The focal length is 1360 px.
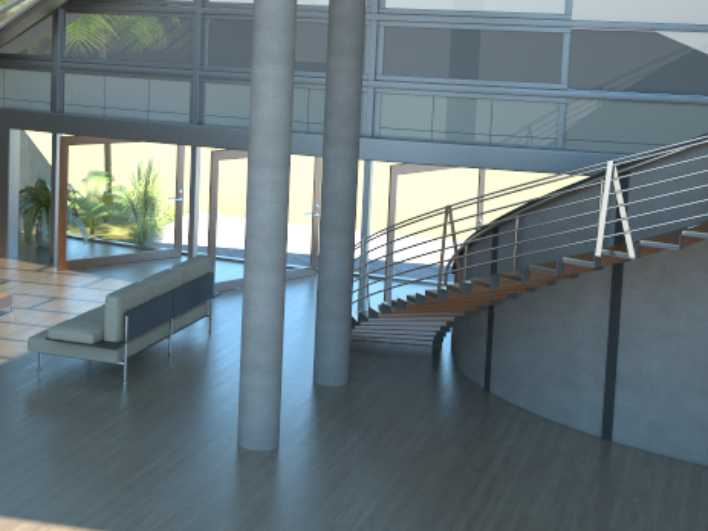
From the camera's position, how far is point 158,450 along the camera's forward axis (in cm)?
1211

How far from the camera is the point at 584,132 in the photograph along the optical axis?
57.3ft

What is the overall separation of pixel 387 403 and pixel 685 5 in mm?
6618

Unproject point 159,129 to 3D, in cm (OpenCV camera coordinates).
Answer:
(-270, -189, 1874)

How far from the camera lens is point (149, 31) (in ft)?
62.0

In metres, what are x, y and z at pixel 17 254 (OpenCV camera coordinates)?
(-5.14, -0.14, 20.44)

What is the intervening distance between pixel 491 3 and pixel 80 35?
239 inches

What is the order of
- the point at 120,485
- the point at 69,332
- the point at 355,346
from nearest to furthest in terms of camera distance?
the point at 120,485 < the point at 69,332 < the point at 355,346

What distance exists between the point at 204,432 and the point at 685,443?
4.35 metres

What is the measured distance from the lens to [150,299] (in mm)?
14690

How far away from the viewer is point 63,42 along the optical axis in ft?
64.1

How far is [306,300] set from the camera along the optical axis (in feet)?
60.8

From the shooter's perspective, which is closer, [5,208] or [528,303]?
[528,303]

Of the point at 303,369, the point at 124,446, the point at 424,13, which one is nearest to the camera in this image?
the point at 124,446

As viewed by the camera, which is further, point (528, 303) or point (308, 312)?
point (308, 312)

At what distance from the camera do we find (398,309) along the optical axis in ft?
44.9

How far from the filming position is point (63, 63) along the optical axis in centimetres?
1952

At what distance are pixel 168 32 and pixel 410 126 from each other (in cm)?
374

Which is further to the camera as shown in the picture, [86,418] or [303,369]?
[303,369]

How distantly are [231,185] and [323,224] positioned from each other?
4617 mm

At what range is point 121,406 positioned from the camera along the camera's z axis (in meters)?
13.3

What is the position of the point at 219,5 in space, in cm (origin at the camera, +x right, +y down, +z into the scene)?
(-184, -358, 1843)

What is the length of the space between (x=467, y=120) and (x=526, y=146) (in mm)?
822
